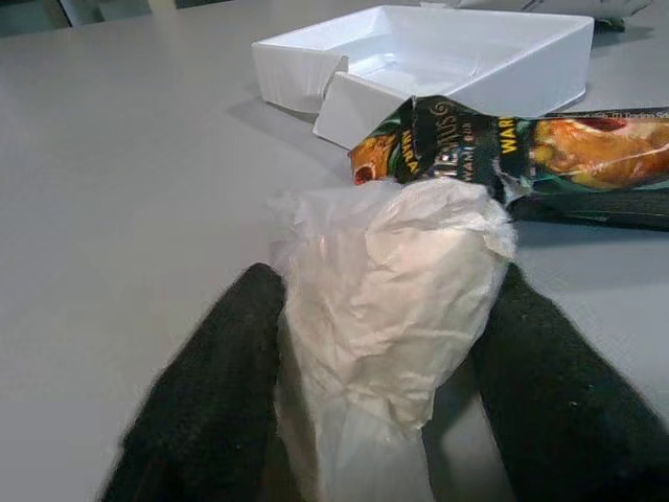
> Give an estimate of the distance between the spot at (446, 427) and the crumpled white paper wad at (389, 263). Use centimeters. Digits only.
3.9
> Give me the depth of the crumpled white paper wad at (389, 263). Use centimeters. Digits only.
7.6
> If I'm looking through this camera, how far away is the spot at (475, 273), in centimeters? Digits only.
7.4
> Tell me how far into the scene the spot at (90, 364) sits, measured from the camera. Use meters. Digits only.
0.124
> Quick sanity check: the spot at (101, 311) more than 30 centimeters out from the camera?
No.
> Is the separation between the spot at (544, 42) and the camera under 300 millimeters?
Yes.
